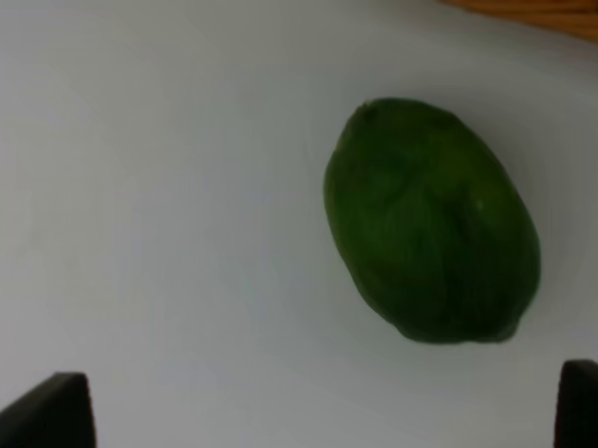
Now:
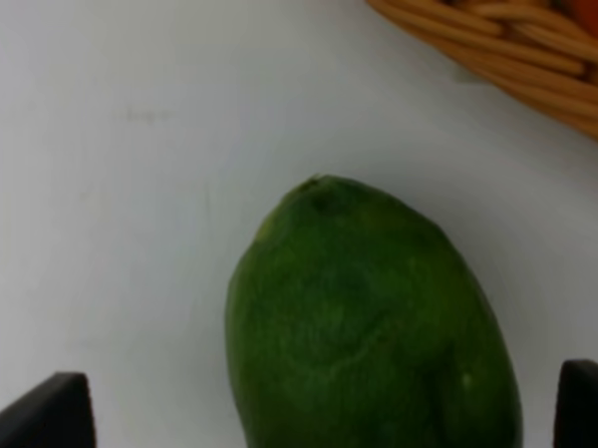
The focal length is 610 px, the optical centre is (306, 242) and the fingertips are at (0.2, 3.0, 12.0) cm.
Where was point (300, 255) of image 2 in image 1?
[359, 150]
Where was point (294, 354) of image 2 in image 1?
[365, 209]
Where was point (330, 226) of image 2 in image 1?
[376, 128]
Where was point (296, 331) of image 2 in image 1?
[364, 195]
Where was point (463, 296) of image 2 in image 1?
[473, 151]
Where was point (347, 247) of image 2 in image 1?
[388, 137]
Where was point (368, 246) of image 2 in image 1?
[402, 133]
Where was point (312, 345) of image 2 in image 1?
[374, 200]
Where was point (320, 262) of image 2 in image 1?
[372, 151]
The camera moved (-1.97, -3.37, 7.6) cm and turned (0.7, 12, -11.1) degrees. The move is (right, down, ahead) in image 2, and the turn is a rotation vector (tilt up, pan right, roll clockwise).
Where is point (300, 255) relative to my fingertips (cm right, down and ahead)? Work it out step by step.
Same point in image 1: (359, 150)
Lens distortion: small
With the camera's turn undone = (359, 150) rotated by (-0.7, -12, 11.1) degrees = (248, 157)
Shift in y = 157 - 255 = -98 px
Pixels from centre = 157 - 242 = -85 px
Depth = (focal length × move down - pixels from centre × move ahead) / shift = (610 × (-3.37) - (-85) × 7.6) / (-98) = (-2055.7 - (-646)) / (-98) = -1409.7 / (-98) = 14.4 cm
Right of the camera = (x - centre x) × depth / focal length = (300 - 306) × 14.4 / 610 = -0.1 cm
Down from the camera = (y - centre y) × depth / focal length = (255 - 242) × 14.4 / 610 = 0.3 cm
Offset = (right, down, depth) - fingertips = (-0.1, 0.3, 14.4) - (0.2, 3.0, 12.0) = (-0.3, -2.7, 2.4) cm
Would closing now pinch that exact spot? no
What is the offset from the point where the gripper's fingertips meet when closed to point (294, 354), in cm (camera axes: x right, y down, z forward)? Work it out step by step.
Same point in image 1: (365, 209)
Lens distortion: small
With the camera's turn undone = (365, 209) rotated by (-0.7, -12, 11.1) degrees = (242, 216)
Shift in y = 216 - 354 = -138 px
Pixels from centre = 216 - 242 = -26 px
Depth = (focal length × move down - pixels from centre × move ahead) / shift = (610 × (-3.37) - (-26) × 7.6) / (-138) = (-2055.7 - (-197.6)) / (-138) = -1858.1 / (-138) = 13.5 cm
Right of the camera = (x - centre x) × depth / focal length = (294 - 306) × 13.5 / 610 = -0.3 cm
Down from the camera = (y - centre y) × depth / focal length = (354 - 242) × 13.5 / 610 = 2.5 cm
Offset = (right, down, depth) - fingertips = (-0.3, 2.5, 13.5) - (0.2, 3.0, 12.0) = (-0.5, -0.5, 1.5) cm
Would closing now pinch that exact spot? no
